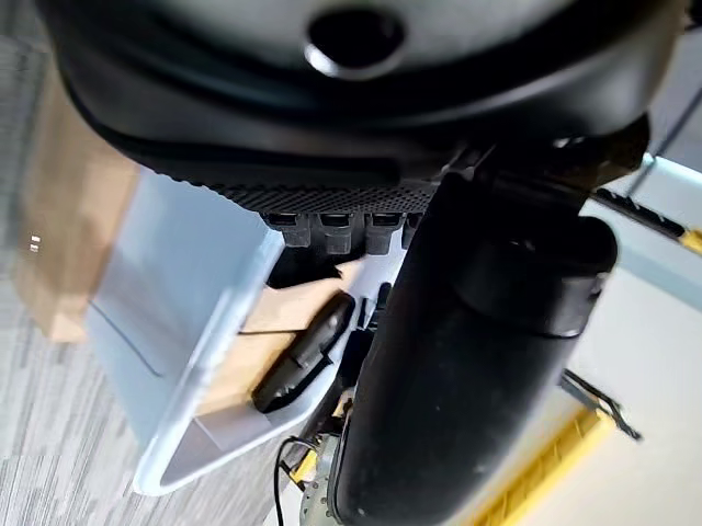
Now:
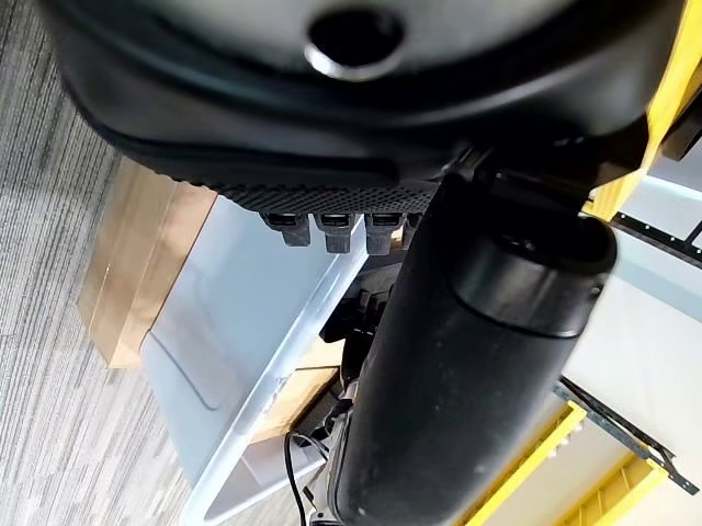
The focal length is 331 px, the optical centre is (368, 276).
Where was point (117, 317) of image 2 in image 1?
[56, 290]
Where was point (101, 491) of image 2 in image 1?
[63, 474]
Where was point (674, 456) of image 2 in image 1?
[620, 407]
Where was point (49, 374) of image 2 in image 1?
out of view
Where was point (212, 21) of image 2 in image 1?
on the gripper
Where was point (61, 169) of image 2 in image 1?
out of view
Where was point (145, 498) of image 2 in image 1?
[112, 479]
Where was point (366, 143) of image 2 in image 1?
on the gripper
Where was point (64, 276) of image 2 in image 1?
out of view
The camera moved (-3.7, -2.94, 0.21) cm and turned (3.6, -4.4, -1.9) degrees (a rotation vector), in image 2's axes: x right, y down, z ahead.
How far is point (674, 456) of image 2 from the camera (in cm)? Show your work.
In image 1: (620, 407)
Lens distortion: small
Without the rotation = (620, 407) rotated by (-3.6, 4.4, 1.9) degrees = (666, 451)
Shift in x = 666 - 674 = -8 px, too small to triangulate
Estimated depth ≈ 129.5 cm
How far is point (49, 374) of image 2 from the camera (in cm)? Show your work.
In image 1: out of view, so can't triangulate
Estimated depth ≈ 62.8 cm
